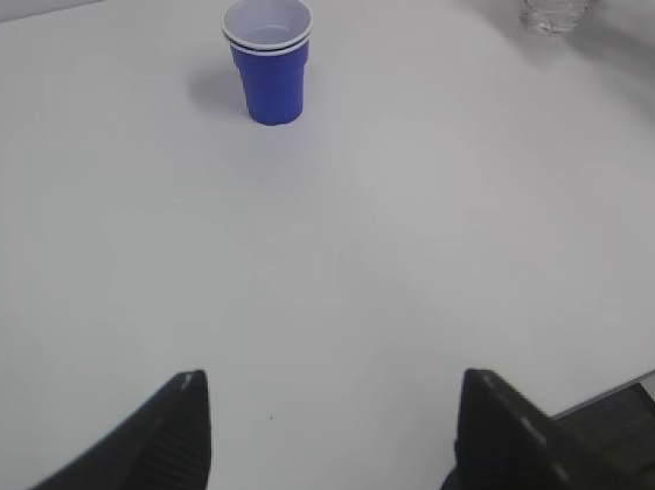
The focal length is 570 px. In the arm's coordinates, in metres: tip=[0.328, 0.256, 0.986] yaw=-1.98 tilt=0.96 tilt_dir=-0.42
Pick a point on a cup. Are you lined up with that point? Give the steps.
Cup: pixel (270, 70)
Spot straight below the gripper: below the image
Error right in the image: about -0.042 m
Error up in the image: about 0.335 m
Image right, in the arm's axes = (cos(yaw), sin(yaw)) = (cos(-1.98), sin(-1.98)) = (-0.398, -0.917)
Image up, in the arm's axes = (-sin(yaw), cos(yaw)) = (0.917, -0.398)
Move = error right * image right + error up * image up = -0.042 * (-0.398, -0.917) + 0.335 * (0.917, -0.398) = (0.324, -0.095) m
New position = tip + move = (0.328, 0.256) + (0.324, -0.095) = (0.652, 0.161) m
Length of the move = sqrt(0.324^2 + (-0.095)^2) = 0.338 m
Lined up (within 0.02 m)? 0.338 >= 0.02, so no
